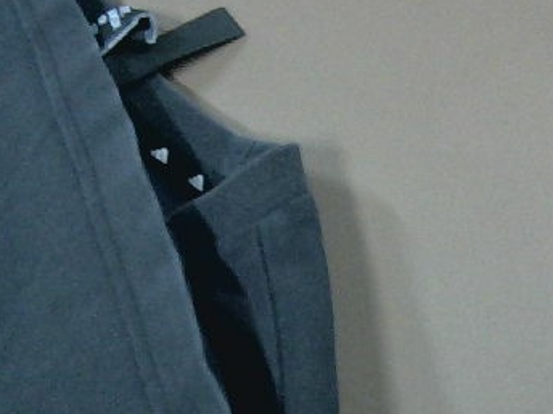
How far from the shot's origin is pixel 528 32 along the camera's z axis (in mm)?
219

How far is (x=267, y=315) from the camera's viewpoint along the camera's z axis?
19.3 cm

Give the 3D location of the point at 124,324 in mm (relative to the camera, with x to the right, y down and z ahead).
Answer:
(-42, 32, 200)

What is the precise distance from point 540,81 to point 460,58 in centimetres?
2.3

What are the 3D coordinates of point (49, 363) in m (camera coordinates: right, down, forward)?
(-0.064, 0.044, 0.202)

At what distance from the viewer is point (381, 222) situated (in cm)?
20.5

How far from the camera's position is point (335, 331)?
7.66 inches

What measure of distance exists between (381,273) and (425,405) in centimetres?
3.7

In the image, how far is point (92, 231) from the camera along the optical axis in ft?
0.705

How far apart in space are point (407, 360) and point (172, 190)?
3.38 inches

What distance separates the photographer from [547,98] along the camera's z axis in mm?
208

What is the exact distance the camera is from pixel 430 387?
0.183 metres

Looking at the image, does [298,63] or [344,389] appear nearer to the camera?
[344,389]

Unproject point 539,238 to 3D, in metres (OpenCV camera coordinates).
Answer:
(0.066, 0.008, 0.192)

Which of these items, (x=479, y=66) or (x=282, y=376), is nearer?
(x=282, y=376)

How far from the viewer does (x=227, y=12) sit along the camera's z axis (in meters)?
0.253

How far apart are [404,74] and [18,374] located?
0.141 m

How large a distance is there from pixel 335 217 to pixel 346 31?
0.063 metres

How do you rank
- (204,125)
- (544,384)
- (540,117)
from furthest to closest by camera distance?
(204,125)
(540,117)
(544,384)

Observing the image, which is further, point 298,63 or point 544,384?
point 298,63

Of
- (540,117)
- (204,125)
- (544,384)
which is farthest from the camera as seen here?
(204,125)

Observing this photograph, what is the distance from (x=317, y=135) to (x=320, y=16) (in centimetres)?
4.3

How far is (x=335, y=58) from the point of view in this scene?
23.3 centimetres
